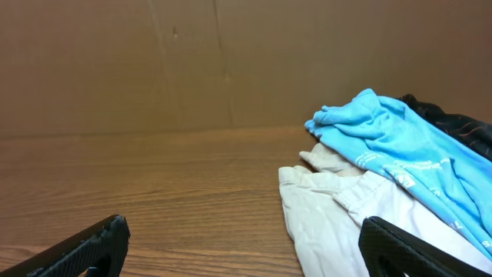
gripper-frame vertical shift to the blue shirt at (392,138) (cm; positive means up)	-9
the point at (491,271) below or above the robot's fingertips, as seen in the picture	below
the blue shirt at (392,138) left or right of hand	right
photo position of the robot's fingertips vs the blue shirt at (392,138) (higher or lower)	lower
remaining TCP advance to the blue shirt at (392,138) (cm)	28
